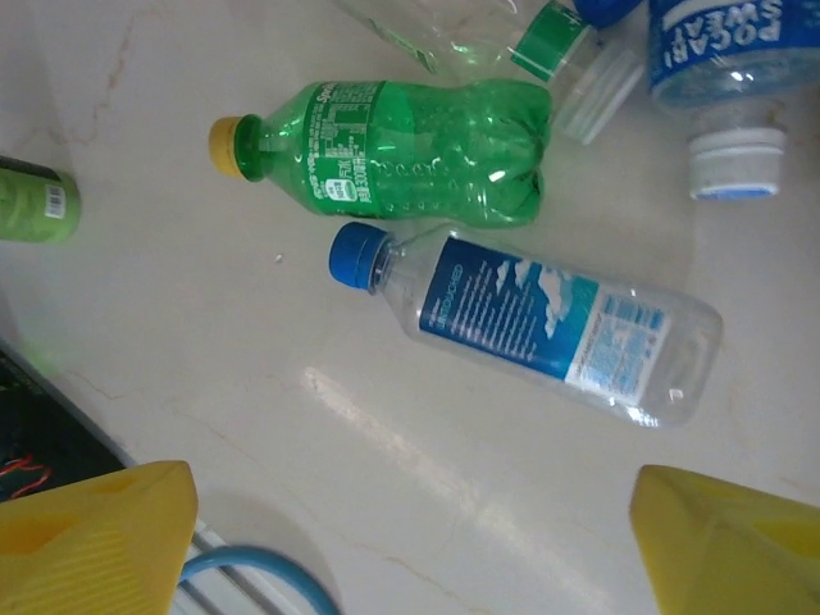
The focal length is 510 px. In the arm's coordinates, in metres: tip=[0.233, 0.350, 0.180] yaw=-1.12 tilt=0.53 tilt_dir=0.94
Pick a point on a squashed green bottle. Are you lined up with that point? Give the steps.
Squashed green bottle: pixel (388, 150)
Where the gripper would land: (499, 373)
Error right in the image: about -0.040 m
Error up in the image: about 0.097 m
Image right, in the arm's axes = (cos(yaw), sin(yaw)) = (cos(-1.12), sin(-1.12)) = (0.436, -0.900)
Image up, in the arm's axes = (-sin(yaw), cos(yaw)) = (0.900, 0.436)
Move = error right * image right + error up * image up = -0.040 * (0.436, -0.900) + 0.097 * (0.900, 0.436) = (0.070, 0.078) m
Goal = tip + move = (0.233, 0.350) + (0.070, 0.078) = (0.303, 0.428) m
Distance to move = sqrt(0.070^2 + 0.078^2) = 0.105 m
Lined up (within 0.02 m)? 0.105 >= 0.02, so no
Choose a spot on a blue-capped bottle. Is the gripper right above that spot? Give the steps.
Blue-capped bottle: pixel (631, 349)
Where the gripper would land: (499, 373)
Error right in the image: about 0.053 m
Error up in the image: about 0.019 m
Image right, in the arm's axes = (cos(yaw), sin(yaw)) = (cos(-1.12), sin(-1.12)) = (0.436, -0.900)
Image up, in the arm's axes = (-sin(yaw), cos(yaw)) = (0.900, 0.436)
Move = error right * image right + error up * image up = 0.053 * (0.436, -0.900) + 0.019 * (0.900, 0.436) = (0.040, -0.039) m
Goal = tip + move = (0.233, 0.350) + (0.040, -0.039) = (0.273, 0.311) m
Distance to move = sqrt(0.040^2 + (-0.039)^2) = 0.056 m
Lined up (within 0.02 m)? 0.056 >= 0.02, so no
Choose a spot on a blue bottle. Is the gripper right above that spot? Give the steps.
Blue bottle: pixel (724, 57)
Where the gripper would land: (499, 373)
Error right in the image: about 0.080 m
Error up in the image: about 0.120 m
Image right, in the arm's axes = (cos(yaw), sin(yaw)) = (cos(-1.12), sin(-1.12)) = (0.436, -0.900)
Image up, in the arm's axes = (-sin(yaw), cos(yaw)) = (0.900, 0.436)
Move = error right * image right + error up * image up = 0.080 * (0.436, -0.900) + 0.120 * (0.900, 0.436) = (0.143, -0.020) m
Goal = tip + move = (0.233, 0.350) + (0.143, -0.020) = (0.376, 0.330) m
Distance to move = sqrt(0.143^2 + (-0.020)^2) = 0.144 m
Lined up (within 0.02 m)? 0.144 >= 0.02, so no
